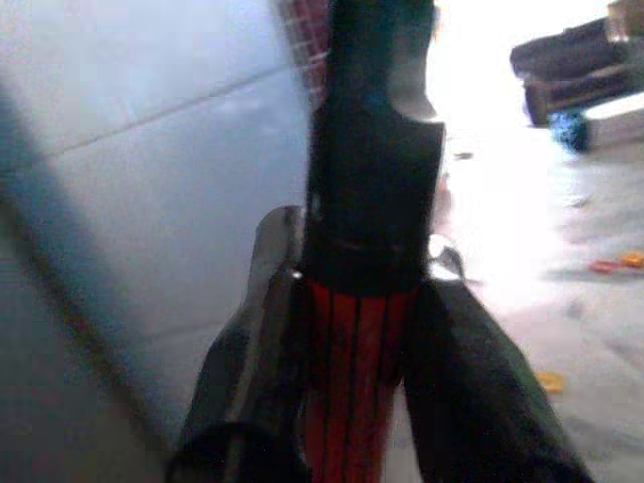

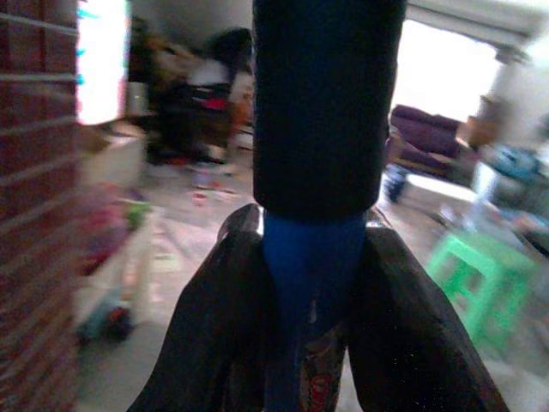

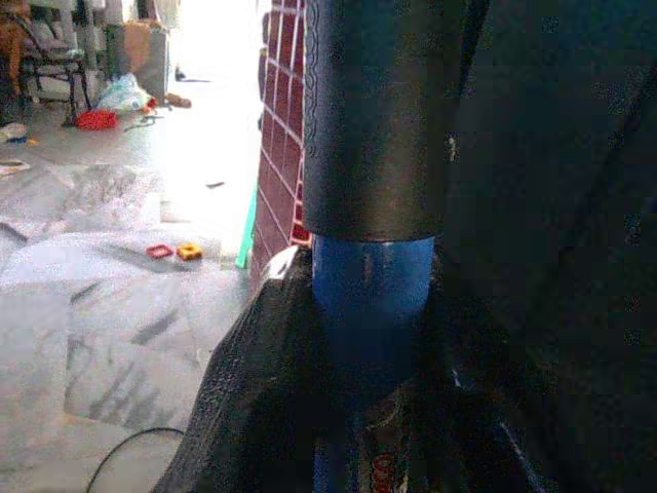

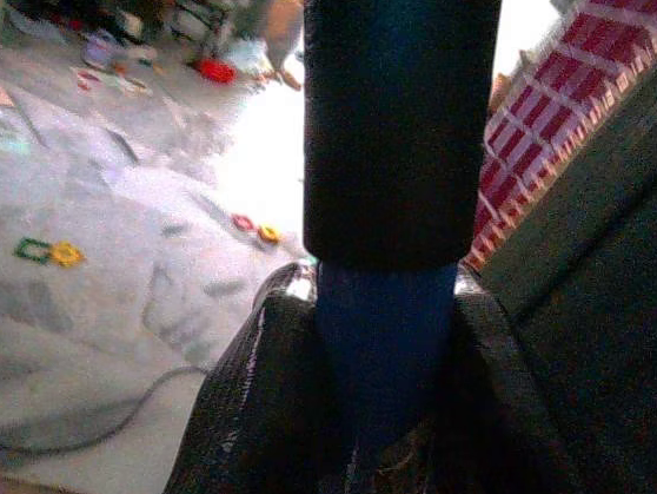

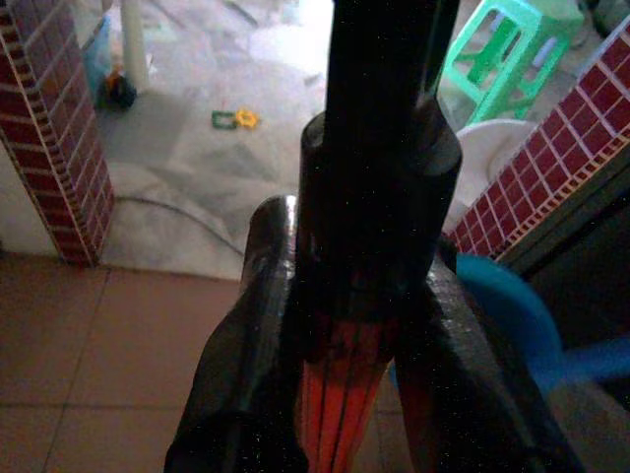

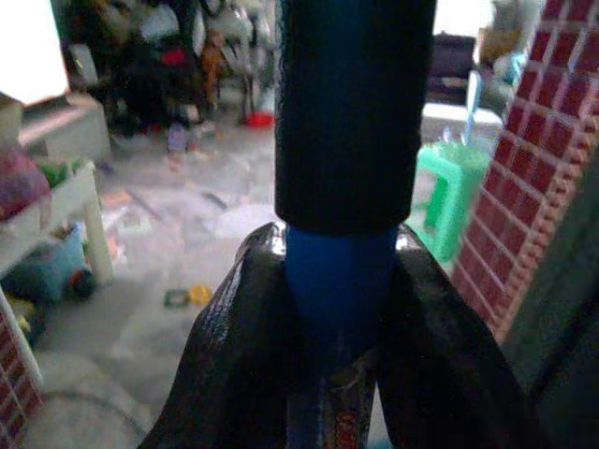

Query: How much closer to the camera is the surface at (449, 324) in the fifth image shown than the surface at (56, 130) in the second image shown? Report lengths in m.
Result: 0.34 m
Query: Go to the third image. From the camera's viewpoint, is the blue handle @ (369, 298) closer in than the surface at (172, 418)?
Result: Yes
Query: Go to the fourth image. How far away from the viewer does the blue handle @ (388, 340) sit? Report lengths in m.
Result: 0.06 m
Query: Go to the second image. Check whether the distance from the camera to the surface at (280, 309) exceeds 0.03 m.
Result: Yes
